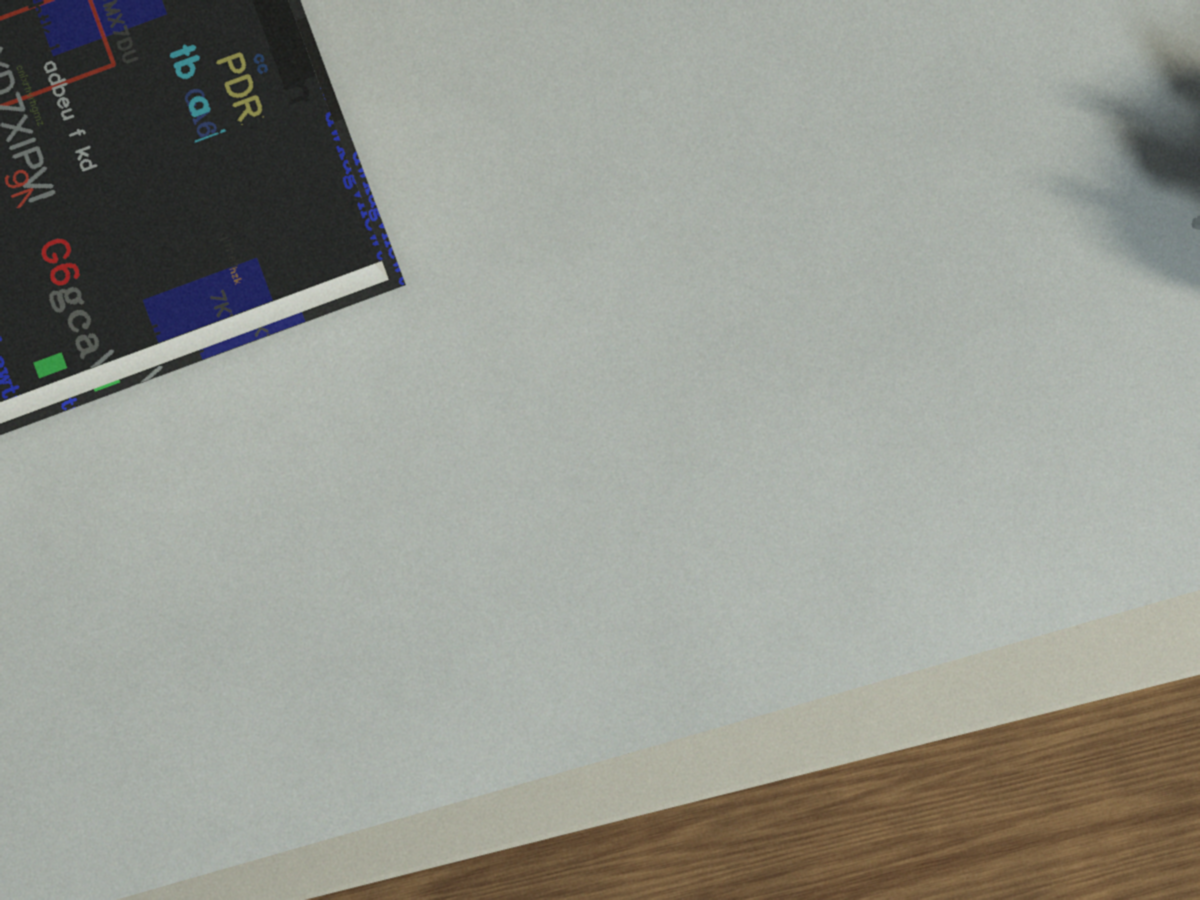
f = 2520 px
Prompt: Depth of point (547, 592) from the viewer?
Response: 35.2 centimeters.

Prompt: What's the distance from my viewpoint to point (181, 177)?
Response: 31.8 centimeters.

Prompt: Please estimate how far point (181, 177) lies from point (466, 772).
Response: 9.3 centimeters.

